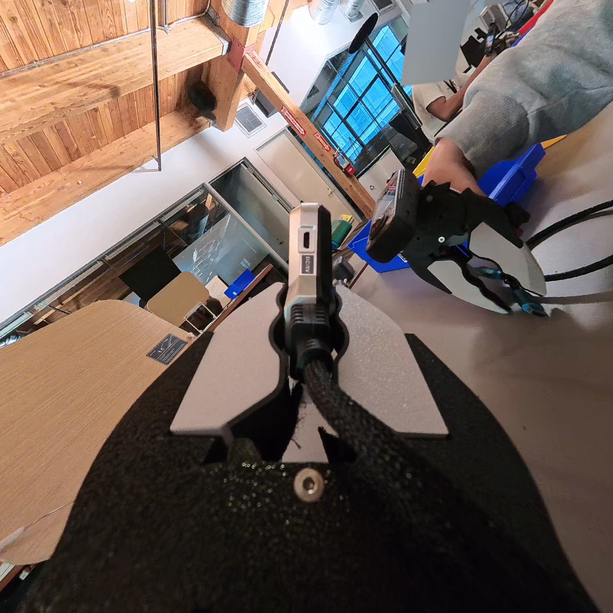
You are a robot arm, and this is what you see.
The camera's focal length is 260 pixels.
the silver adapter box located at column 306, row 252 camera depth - 10.3 cm
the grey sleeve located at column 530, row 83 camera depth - 23.9 cm
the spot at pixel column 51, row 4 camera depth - 202.4 cm
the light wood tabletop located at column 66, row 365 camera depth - 36.2 cm
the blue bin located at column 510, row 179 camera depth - 38.0 cm
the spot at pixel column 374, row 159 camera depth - 440.7 cm
